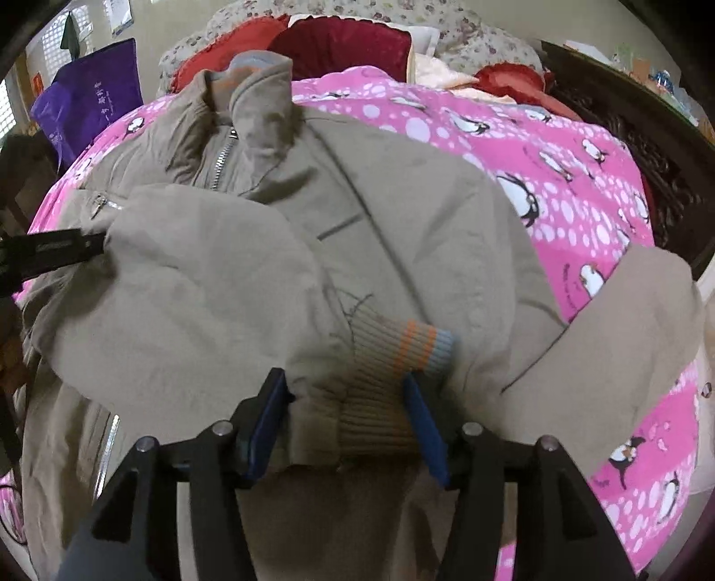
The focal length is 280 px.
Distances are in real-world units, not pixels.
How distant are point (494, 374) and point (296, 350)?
8.2cm

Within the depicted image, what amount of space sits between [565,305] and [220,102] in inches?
12.77

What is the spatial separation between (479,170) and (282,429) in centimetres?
16.1

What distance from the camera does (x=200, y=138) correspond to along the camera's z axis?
6.56 inches

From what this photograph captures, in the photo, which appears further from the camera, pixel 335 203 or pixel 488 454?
pixel 335 203

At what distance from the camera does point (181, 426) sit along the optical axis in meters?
0.099

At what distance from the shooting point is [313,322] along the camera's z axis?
0.331 ft

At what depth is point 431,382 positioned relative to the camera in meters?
0.099

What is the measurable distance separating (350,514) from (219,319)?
109mm

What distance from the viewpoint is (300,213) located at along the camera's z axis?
0.162 meters

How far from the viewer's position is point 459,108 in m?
0.263

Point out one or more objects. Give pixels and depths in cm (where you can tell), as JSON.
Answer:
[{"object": "jacket", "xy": [277, 277], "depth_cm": 11.4}, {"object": "red pillows", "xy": [339, 45]}]

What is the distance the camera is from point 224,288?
0.123 m

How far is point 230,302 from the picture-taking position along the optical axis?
0.122 meters

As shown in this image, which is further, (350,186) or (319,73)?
(319,73)

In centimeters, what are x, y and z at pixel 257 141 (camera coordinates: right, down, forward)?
(-5.4, -9.9, 13.9)

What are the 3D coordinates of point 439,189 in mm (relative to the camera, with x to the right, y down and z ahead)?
(49, -60, 128)

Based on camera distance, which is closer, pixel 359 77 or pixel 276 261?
pixel 276 261
